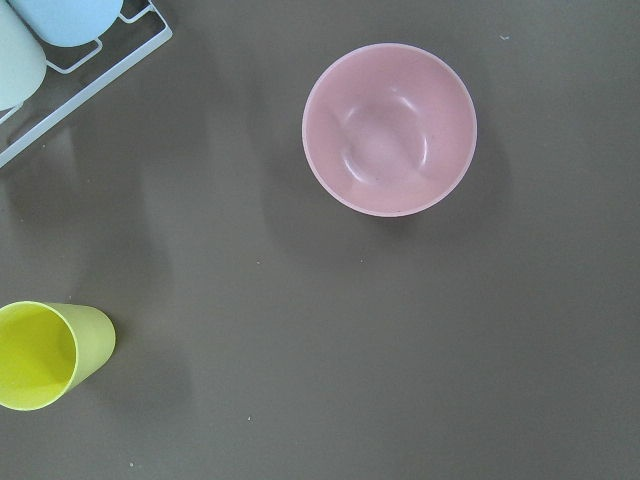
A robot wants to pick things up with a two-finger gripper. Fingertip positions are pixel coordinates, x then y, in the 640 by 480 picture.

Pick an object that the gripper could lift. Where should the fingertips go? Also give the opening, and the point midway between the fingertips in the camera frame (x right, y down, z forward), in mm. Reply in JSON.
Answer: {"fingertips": [[299, 102], [369, 133]], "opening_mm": 65, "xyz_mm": [12, -104, 388]}

